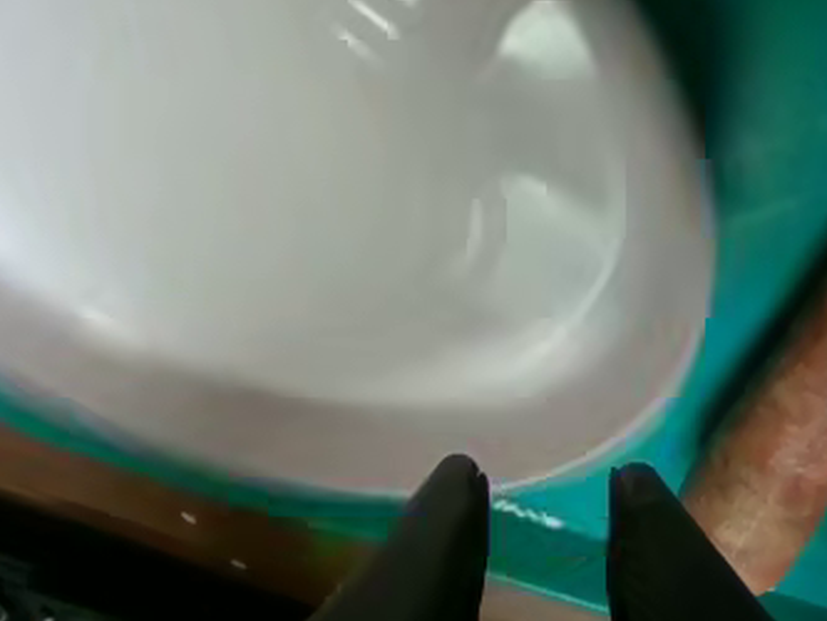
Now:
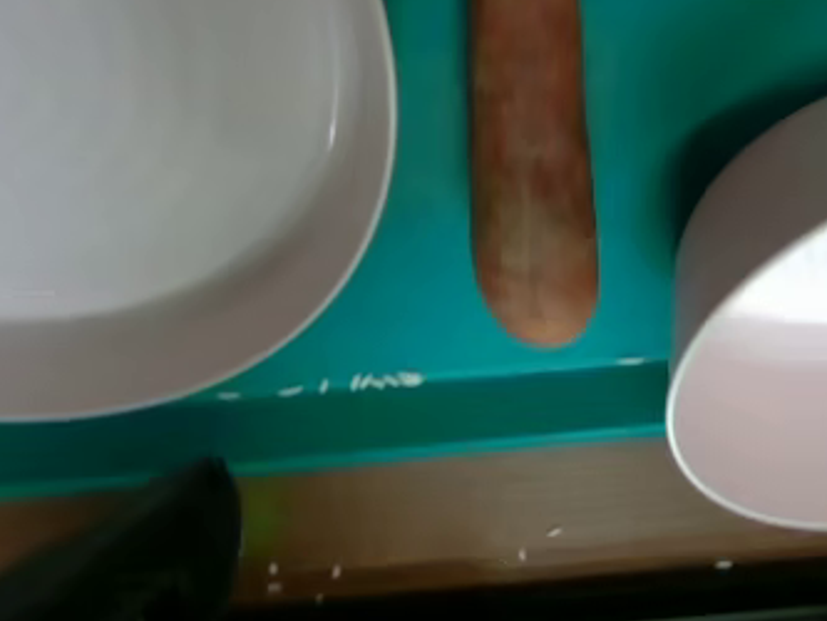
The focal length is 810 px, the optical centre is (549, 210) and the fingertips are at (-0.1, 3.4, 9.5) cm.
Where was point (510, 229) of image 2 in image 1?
[741, 512]
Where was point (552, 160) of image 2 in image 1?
[811, 481]
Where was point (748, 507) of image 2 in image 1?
out of view
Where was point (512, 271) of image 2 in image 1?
[724, 542]
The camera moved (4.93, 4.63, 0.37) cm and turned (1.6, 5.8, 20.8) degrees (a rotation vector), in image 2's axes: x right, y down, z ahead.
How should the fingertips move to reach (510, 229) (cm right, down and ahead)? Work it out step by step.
Same point in image 1: (741, 512)
Lens distortion: small
Without the rotation = (741, 512) rotated by (-1.6, -5.8, -20.8) degrees = (756, 457)
Parallax in x = 756 - 510 = 246 px
Pixels from centre = 756 - 549 = 207 px
Depth = (focal length * move right - pixels from centre * move ahead) / parallax = (810 * 4.93 - 207 * 0.37) / 246 = (3993.3 - 76.59) / 246 = 3916.71 / 246 = 15.9 cm
Right of the camera = (x - centre x) * depth / focal length = (510 - 549) * 15.9 / 810 = -0.8 cm
Down from the camera = (y - centre y) * depth / focal length = (229 - 210) * 15.9 / 810 = 0.4 cm
Offset = (right, down, depth) - fingertips = (-0.8, 0.4, 15.9) - (-0.1, 3.4, 9.5) = (-0.7, -3.0, 6.4) cm
Would closing now pinch that exact spot? no
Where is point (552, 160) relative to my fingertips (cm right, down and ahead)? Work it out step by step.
Same point in image 1: (811, 481)
Lens distortion: small
Without the rotation = (811, 481) rotated by (-1.6, -5.8, -20.8) degrees = (807, 403)
Parallax in x = 807 - 552 = 255 px
Pixels from centre = 807 - 549 = 258 px
Depth = (focal length * move right - pixels from centre * move ahead) / parallax = (810 * 4.93 - 258 * 0.37) / 255 = (3993.3 - 95.46) / 255 = 3897.84 / 255 = 15.3 cm
Right of the camera = (x - centre x) * depth / focal length = (552 - 549) * 15.3 / 810 = 0.1 cm
Down from the camera = (y - centre y) * depth / focal length = (160 - 210) * 15.3 / 810 = -0.9 cm
Offset = (right, down, depth) - fingertips = (0.1, -0.9, 15.3) - (-0.1, 3.4, 9.5) = (0.2, -4.3, 5.8) cm
Would closing now pinch that exact spot? no
